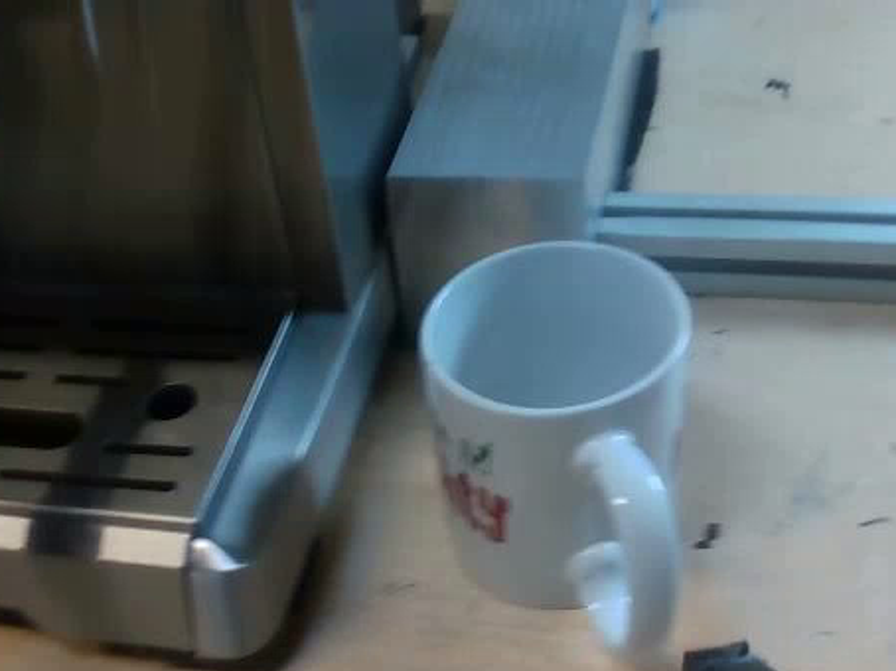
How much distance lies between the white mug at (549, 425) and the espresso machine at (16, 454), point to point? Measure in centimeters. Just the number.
18.9
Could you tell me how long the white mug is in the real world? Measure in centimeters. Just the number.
12.2
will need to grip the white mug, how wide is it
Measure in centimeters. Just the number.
7.6
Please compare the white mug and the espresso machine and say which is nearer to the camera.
white mug
